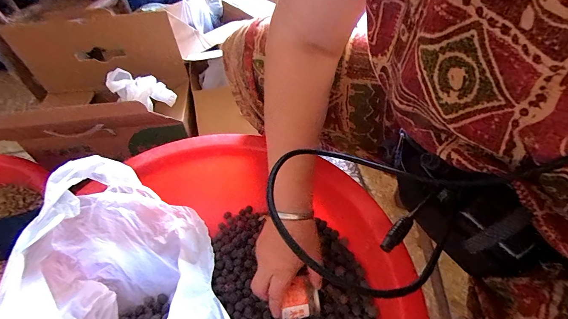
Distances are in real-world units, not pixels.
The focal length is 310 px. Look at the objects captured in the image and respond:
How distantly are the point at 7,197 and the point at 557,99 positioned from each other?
904 millimetres

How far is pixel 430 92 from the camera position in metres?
0.248

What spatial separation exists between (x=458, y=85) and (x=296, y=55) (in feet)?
0.565

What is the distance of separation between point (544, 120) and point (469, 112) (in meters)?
0.049

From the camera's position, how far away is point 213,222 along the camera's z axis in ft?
1.882

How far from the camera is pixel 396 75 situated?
0.288 metres

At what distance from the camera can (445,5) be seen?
0.657 feet

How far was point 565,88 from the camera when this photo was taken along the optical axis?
18.2 cm

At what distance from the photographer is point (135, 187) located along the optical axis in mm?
428

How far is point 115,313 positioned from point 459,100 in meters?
0.469

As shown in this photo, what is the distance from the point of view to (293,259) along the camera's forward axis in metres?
0.379

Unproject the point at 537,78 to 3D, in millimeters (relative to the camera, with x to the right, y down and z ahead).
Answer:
(150, -48, 185)

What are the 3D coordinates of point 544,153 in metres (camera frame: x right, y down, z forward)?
(0.167, -0.004, 0.201)

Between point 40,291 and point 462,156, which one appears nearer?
point 462,156

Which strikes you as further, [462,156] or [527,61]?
[462,156]

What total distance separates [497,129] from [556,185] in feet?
0.172

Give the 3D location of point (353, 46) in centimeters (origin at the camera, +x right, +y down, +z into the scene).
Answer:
(9.2, -15.2, 41.2)

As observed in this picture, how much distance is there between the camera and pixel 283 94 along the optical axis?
356mm

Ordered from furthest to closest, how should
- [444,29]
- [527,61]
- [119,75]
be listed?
[119,75] > [444,29] > [527,61]

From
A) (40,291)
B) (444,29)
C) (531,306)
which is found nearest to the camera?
(444,29)

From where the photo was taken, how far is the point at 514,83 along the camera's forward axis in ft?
0.672

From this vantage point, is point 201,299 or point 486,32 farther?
point 201,299

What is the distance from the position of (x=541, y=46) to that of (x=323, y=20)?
0.636 feet
